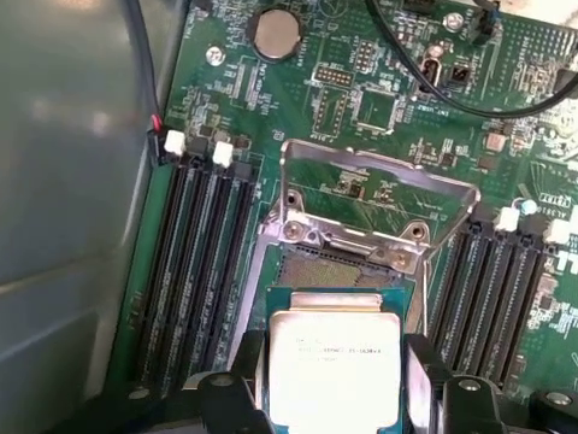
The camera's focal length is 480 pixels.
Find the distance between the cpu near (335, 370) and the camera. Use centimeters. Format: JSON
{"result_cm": 14.0}
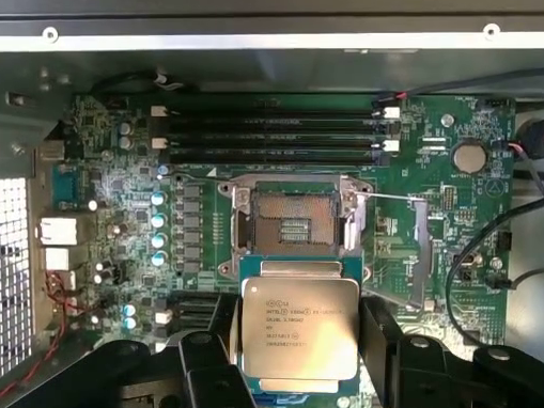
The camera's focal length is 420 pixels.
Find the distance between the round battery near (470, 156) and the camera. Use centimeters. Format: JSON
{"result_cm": 27.5}
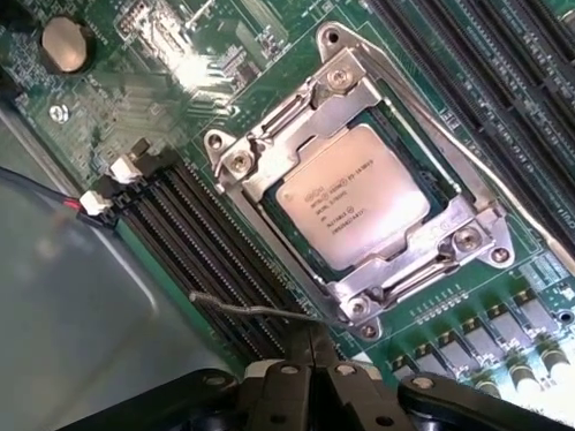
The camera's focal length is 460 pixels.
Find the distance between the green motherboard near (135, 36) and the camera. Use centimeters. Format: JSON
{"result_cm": 17.0}
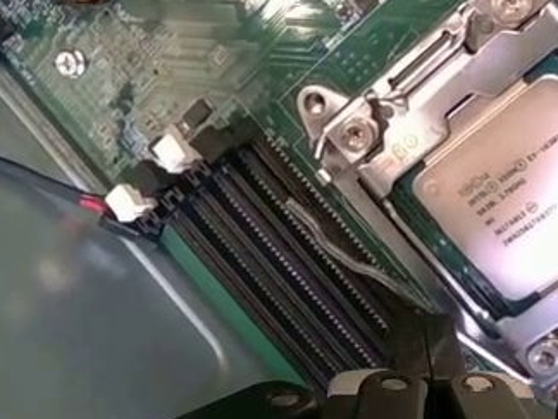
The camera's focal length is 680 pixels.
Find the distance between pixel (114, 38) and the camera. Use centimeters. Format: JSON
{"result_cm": 18.4}
